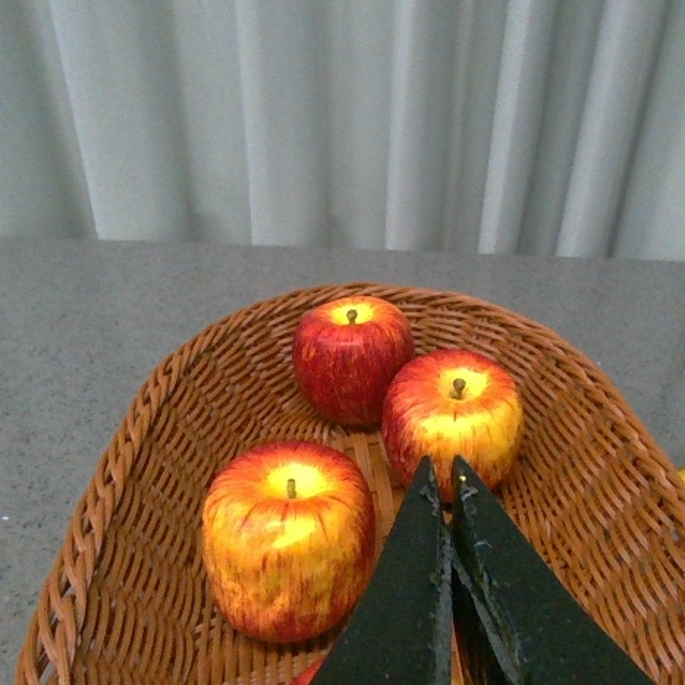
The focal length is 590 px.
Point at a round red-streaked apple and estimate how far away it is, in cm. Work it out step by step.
Pixel: (286, 517)
Edges: (288, 442), (288, 641)
Apparent size = 641 − 442 = 199 px
True size ≈ 7.5 cm
Depth = focal length × true size ÷ apparent size = 590 × 7.5 ÷ 199 = 22.2 cm
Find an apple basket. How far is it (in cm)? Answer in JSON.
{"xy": [593, 493], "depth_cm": 27.4}
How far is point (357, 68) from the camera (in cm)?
55.4
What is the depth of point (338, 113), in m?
0.58
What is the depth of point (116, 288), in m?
0.53
